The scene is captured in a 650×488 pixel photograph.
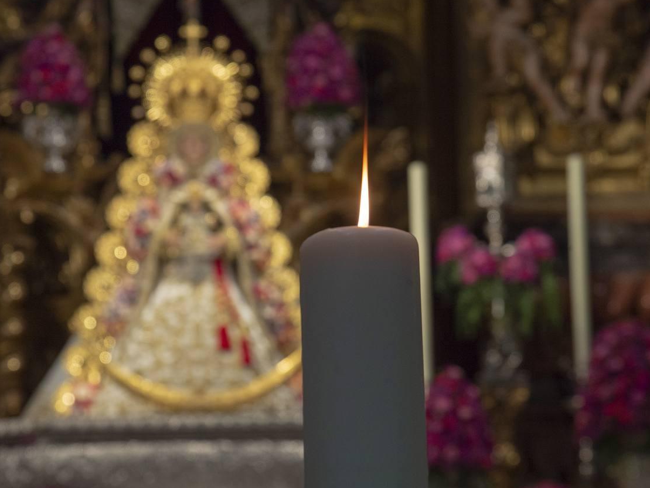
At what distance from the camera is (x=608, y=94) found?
7430 mm

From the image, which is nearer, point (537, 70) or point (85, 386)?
point (85, 386)

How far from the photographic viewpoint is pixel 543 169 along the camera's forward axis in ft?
24.0

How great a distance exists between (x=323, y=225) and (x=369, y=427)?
6.80 meters

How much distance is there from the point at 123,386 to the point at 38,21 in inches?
90.7

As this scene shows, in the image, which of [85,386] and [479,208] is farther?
[479,208]

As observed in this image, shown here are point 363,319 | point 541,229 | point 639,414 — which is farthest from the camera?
point 541,229

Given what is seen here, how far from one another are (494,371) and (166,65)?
1426 mm

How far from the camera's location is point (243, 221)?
21.4 feet

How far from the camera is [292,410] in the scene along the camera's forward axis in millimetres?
5814

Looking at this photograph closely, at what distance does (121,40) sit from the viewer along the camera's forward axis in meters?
7.92

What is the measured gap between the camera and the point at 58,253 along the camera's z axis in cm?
784

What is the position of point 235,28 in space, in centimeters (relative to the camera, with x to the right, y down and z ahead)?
(-29, -70, 807)

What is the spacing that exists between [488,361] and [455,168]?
1.56 metres

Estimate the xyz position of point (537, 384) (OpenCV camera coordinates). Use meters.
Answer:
(0.60, 0.40, 7.03)

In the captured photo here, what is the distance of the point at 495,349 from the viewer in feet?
21.0

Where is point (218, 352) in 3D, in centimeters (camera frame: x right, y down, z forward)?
(-26, 27, 603)

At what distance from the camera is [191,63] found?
704 cm

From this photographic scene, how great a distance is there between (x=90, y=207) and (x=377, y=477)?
21.1ft

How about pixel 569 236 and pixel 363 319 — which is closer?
pixel 363 319

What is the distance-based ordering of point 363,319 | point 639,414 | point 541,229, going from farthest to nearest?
point 541,229, point 639,414, point 363,319

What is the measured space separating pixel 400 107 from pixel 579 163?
2.18 meters

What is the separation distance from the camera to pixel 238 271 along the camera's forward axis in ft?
21.5
